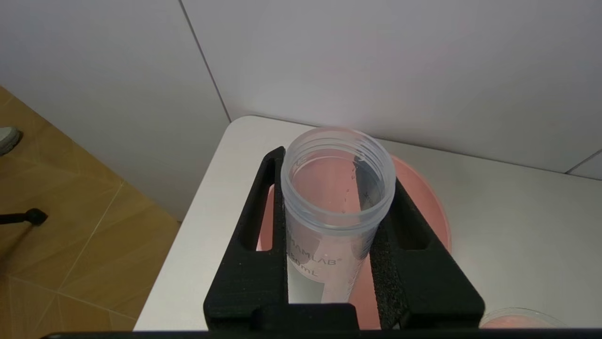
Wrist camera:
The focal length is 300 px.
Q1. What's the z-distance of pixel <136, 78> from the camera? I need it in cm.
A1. About 38.5 cm

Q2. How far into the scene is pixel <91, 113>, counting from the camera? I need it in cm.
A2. About 50.7 cm

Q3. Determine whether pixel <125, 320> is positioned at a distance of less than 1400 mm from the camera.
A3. Yes

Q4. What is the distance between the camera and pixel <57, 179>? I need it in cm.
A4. About 130.7 cm

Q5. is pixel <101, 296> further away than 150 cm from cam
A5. No

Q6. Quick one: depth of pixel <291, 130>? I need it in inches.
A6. About 14.9 in

